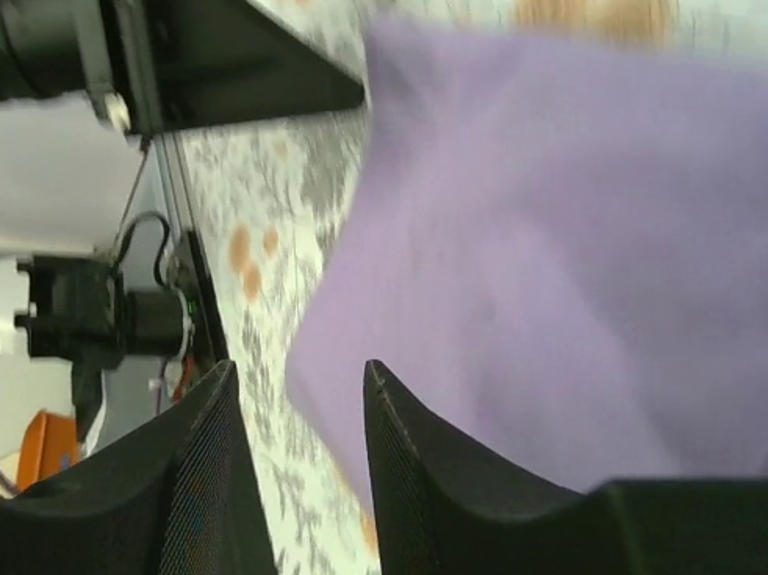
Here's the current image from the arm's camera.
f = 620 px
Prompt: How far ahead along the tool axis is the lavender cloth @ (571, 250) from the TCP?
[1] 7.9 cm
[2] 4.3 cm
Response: 1

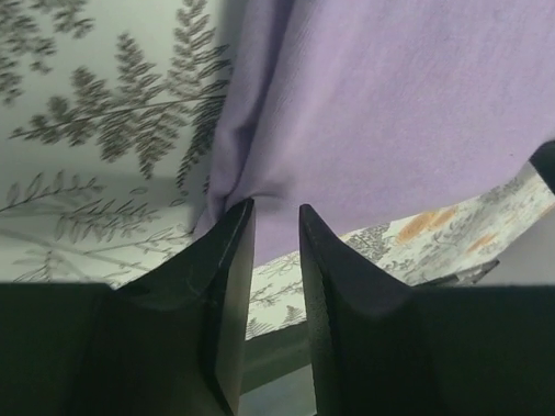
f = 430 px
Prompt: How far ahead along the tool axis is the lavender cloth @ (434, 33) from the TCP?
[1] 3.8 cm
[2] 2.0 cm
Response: 2

